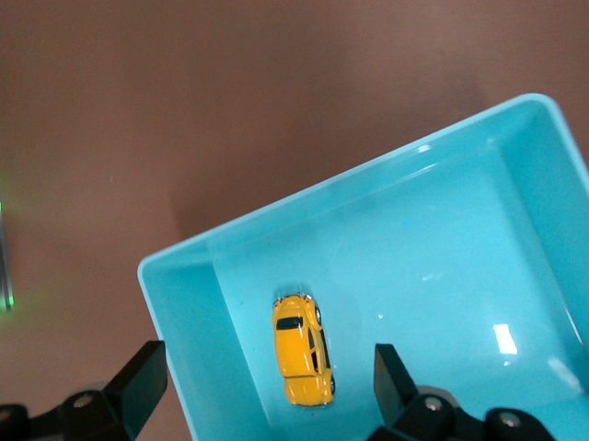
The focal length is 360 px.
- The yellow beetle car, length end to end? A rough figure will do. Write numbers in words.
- ten centimetres
